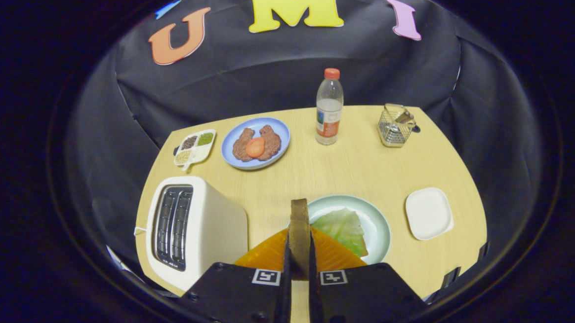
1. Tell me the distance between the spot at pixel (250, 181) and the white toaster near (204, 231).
roughly 24.3 centimeters
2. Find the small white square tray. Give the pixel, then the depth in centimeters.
(428, 212), 24.1 centimeters
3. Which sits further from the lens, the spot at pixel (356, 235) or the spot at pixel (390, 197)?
the spot at pixel (390, 197)
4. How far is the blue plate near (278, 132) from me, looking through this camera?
roughly 48.1 centimeters
